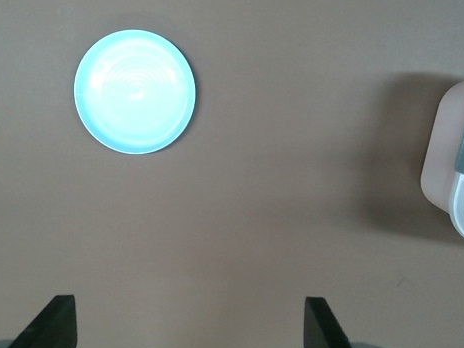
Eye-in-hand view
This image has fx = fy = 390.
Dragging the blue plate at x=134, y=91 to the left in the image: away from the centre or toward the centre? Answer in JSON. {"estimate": "away from the centre"}
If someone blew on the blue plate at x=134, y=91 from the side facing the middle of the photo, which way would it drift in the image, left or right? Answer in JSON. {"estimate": "left"}
